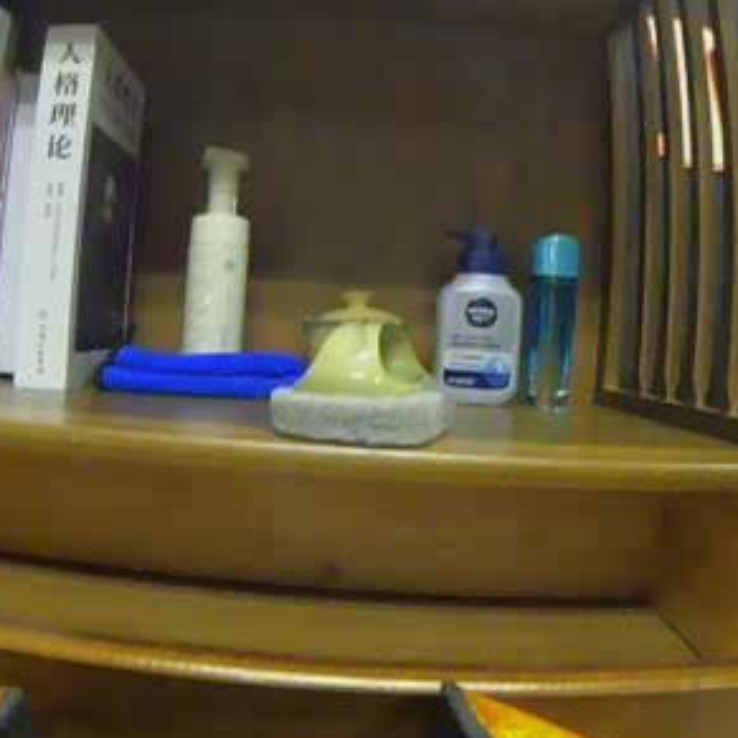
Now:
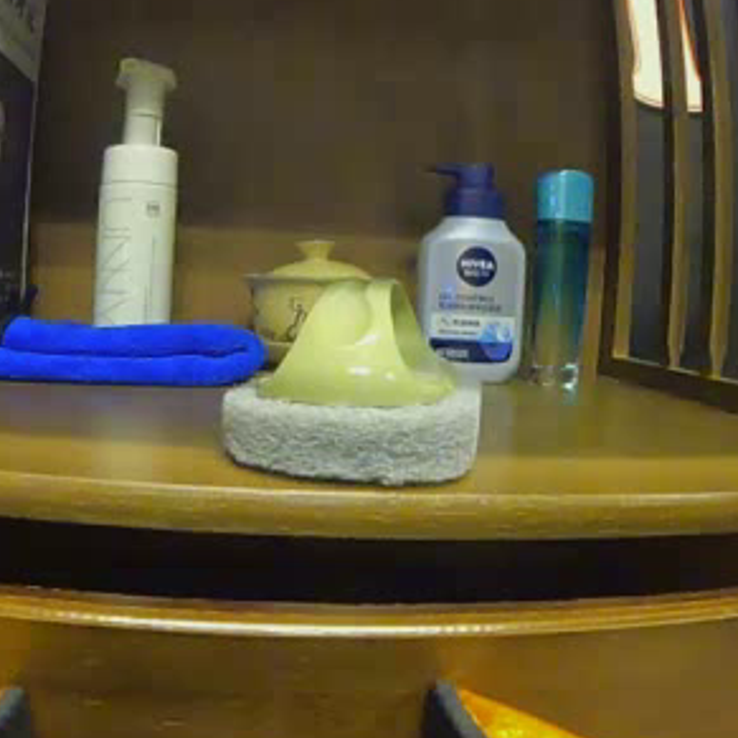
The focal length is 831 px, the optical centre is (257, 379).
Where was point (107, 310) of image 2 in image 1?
[193, 342]
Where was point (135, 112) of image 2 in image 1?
[216, 189]
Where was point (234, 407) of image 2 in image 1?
[277, 399]
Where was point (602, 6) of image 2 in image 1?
[599, 89]
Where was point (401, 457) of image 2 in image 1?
[378, 428]
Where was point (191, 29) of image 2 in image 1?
[266, 111]
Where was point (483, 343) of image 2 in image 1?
[485, 373]
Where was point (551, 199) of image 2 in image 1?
[545, 258]
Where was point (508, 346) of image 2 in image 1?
[506, 376]
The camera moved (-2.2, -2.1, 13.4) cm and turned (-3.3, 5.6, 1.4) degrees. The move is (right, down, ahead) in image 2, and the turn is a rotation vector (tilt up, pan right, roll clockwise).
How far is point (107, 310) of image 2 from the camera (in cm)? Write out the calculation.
In image 1: (193, 342)
Lens distortion: too large to triangulate
Estimated depth ≈ 44.6 cm
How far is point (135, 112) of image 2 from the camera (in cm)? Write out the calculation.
In image 1: (216, 189)
Lens distortion: too large to triangulate
Estimated depth ≈ 45.1 cm
